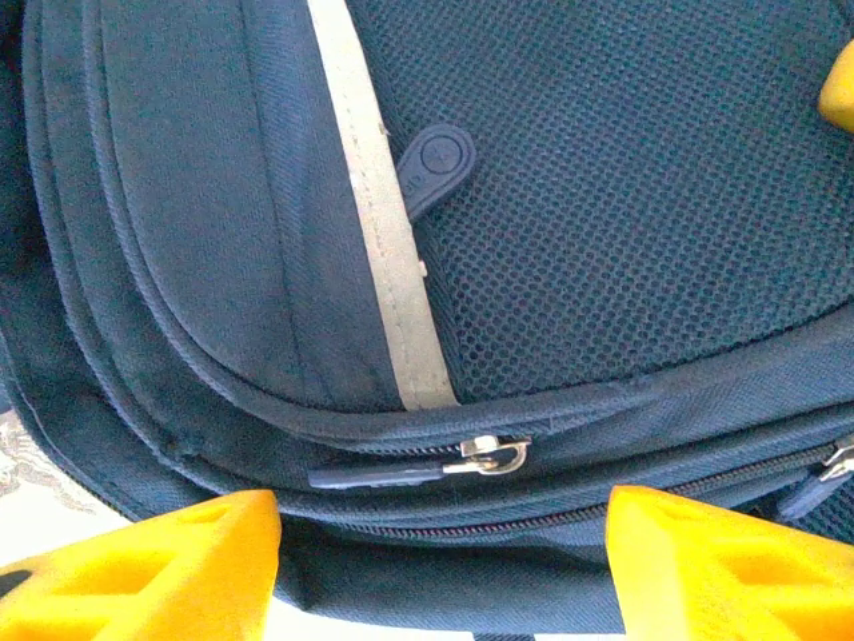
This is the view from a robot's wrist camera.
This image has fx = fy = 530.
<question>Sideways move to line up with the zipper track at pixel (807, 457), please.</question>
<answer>Right: 8.6 centimetres.</answer>
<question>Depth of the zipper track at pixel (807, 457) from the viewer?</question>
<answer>12.1 centimetres.</answer>
